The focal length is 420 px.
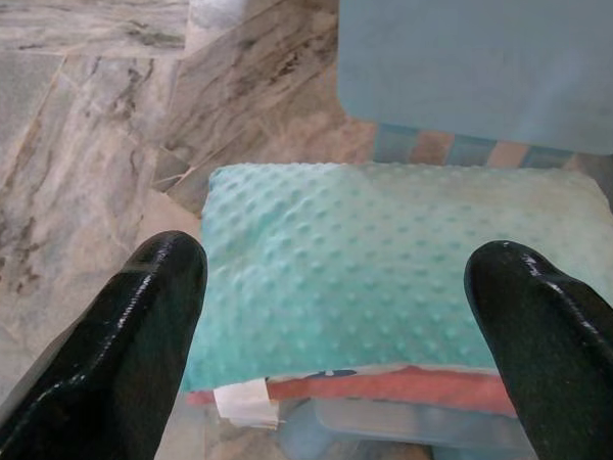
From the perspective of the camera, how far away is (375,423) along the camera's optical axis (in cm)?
47.6

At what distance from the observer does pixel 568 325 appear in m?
0.069

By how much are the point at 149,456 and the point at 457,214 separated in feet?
1.214

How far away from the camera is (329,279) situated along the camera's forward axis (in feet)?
1.192

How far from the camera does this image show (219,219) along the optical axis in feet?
1.350

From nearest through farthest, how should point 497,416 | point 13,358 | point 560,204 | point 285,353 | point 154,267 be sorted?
point 154,267, point 285,353, point 560,204, point 497,416, point 13,358

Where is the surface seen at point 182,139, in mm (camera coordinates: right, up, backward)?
(-314, 228, -1052)

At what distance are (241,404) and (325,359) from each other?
0.084 meters

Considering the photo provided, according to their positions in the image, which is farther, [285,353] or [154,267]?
[285,353]

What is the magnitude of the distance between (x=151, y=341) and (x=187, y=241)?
31 mm

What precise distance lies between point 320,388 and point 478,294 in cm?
35.5

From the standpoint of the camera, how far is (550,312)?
73 millimetres

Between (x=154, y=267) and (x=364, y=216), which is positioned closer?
(x=154, y=267)

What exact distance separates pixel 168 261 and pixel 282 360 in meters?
0.291

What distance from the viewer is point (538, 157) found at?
0.492 m

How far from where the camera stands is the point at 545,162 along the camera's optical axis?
1.624 feet

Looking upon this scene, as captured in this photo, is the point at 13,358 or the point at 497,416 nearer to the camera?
the point at 497,416

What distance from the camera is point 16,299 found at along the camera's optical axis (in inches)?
31.83

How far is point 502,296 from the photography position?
8.9cm

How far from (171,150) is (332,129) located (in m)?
0.423

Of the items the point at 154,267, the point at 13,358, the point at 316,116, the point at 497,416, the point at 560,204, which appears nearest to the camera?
the point at 154,267

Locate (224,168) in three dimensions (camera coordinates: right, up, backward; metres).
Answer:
(-0.096, 0.072, -0.486)

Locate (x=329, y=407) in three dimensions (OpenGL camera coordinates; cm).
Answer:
(2.6, -20.3, -47.6)
